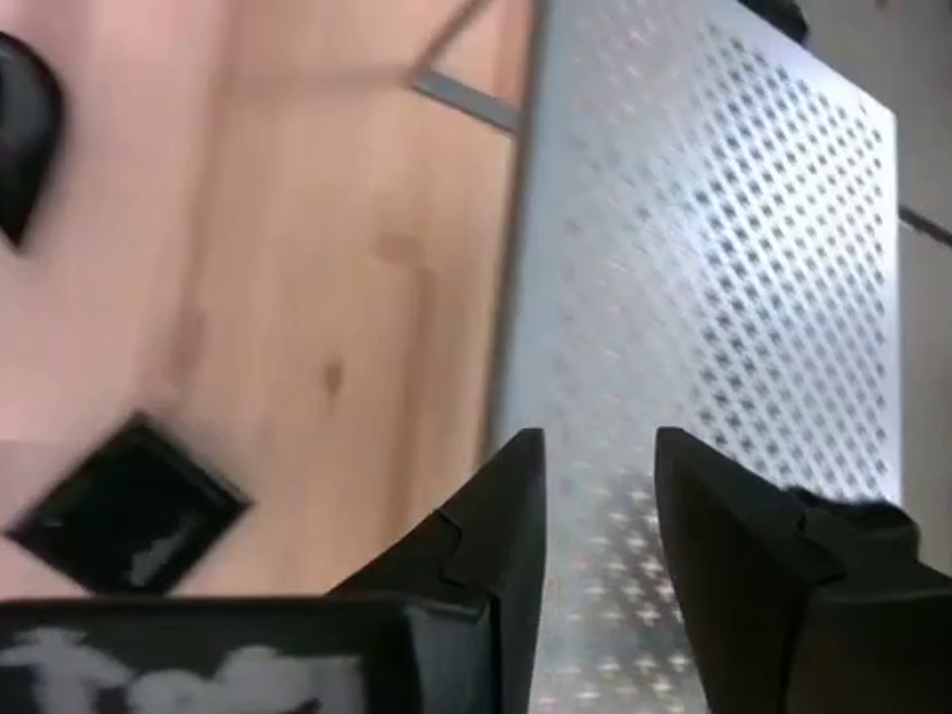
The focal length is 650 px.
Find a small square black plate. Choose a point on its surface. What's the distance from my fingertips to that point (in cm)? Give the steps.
Where the fingertips would meet: pixel (616, 467), depth ~ 10.9 cm
Small square black plate: pixel (127, 522), depth ~ 26.0 cm
Forward = object depth - fingertip depth = 26.0 - 10.9 = 15.1 cm
Right of the fingertips ~ -18.3 cm
Down from the fingertips ~ 4.9 cm
Straight-line distance = sqrt(forward**2 + right**2 + down**2) = sqrt(15.1**2 + (-18.3)**2 + 4.9**2) = 24.2 cm
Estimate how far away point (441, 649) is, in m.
0.041
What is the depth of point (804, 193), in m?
0.302
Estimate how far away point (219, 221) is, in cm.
30.1
